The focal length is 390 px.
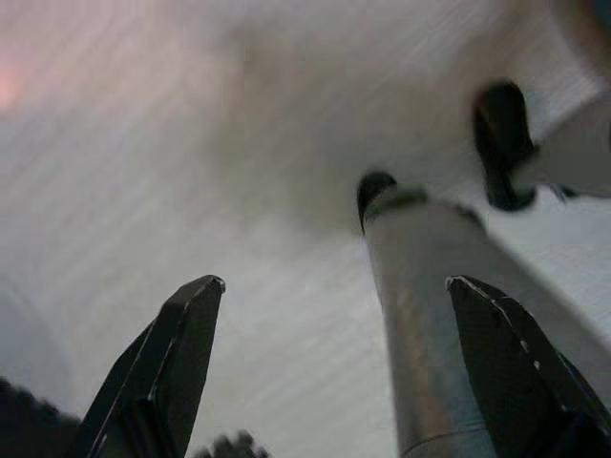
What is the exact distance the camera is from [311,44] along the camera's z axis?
52.9 cm

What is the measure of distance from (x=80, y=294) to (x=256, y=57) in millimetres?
461

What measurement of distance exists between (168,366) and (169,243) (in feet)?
1.833

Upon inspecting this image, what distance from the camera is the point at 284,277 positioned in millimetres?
608

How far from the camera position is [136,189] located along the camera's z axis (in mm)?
581

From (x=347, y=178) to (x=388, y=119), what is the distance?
0.329ft

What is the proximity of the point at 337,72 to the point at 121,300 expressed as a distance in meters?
0.483

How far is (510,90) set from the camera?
52.3 cm

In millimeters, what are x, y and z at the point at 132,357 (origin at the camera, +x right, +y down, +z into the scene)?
(-34, 25, 74)

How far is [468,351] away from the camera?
10.2 centimetres

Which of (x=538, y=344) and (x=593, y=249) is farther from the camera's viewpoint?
(x=593, y=249)

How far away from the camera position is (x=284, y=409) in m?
0.665

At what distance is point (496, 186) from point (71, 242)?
2.089 ft

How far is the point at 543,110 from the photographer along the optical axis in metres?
0.554

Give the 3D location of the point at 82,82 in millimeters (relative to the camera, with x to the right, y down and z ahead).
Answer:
(-319, -205, 550)

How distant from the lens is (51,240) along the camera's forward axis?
1.985 feet

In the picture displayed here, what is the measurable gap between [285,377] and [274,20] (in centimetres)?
54.4

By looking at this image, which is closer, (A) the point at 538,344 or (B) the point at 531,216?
(A) the point at 538,344

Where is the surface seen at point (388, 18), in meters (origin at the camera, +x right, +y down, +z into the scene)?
(0.107, -0.279, 0.519)

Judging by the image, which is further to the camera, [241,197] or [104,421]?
[241,197]

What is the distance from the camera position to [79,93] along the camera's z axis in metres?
0.554
